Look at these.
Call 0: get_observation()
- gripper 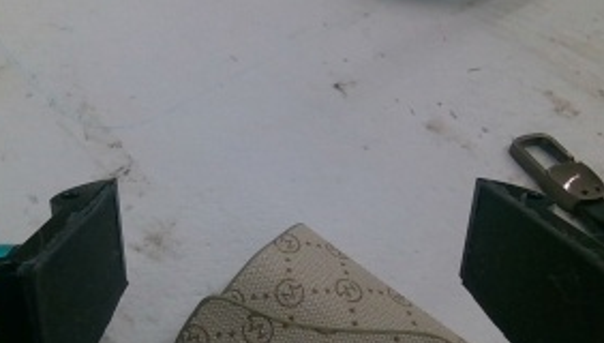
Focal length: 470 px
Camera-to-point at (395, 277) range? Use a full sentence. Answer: Measured from the camera, the point at (395, 277) is 6.8 inches away.
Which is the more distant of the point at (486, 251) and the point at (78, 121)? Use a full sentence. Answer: In terms of distance to the camera, between the point at (486, 251) and the point at (78, 121) the larger belongs to the point at (78, 121).
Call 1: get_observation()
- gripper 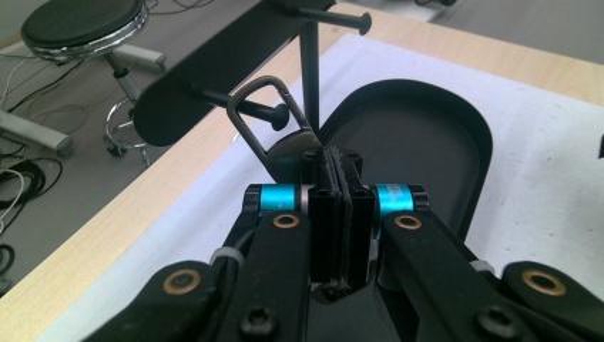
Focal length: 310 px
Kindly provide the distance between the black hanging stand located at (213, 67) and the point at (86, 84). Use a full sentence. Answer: The real-world distance between the black hanging stand located at (213, 67) and the point at (86, 84) is approximately 66.6 inches.
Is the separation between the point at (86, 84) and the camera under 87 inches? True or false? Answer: True
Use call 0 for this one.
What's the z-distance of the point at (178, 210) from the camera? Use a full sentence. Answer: The estimated depth of the point at (178, 210) from the camera is 7.0 inches.
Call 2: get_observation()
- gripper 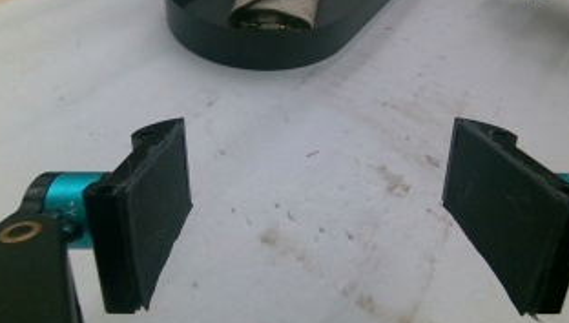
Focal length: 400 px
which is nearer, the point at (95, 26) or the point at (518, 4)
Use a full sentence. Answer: Between the point at (95, 26) and the point at (518, 4), the one that comes first in depth is the point at (95, 26).
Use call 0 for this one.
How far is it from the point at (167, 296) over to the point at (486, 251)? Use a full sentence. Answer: The real-world distance between the point at (167, 296) and the point at (486, 251) is approximately 4.1 inches.
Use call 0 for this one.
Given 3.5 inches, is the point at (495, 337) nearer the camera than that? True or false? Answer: False
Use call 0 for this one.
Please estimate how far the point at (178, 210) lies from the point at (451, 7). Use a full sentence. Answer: The distance separating the point at (178, 210) and the point at (451, 7) is roughly 9.2 inches.
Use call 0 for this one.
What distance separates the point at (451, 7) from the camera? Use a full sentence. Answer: From the lens, the point at (451, 7) is about 12.5 inches away.
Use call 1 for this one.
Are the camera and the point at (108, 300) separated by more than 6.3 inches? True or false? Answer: True
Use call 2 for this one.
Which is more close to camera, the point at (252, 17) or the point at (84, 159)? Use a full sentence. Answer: Of the point at (252, 17) and the point at (84, 159), nearest the camera position is the point at (84, 159).
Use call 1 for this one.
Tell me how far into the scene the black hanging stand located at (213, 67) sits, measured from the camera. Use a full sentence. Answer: As far as I can tell, the black hanging stand located at (213, 67) is 4.5 inches from the camera.
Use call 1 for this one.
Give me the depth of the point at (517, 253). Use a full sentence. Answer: Seen from the camera, the point at (517, 253) lies at a depth of 10.0 inches.
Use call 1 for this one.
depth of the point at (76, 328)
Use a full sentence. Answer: The point at (76, 328) appears at a camera distance of 9.4 inches.
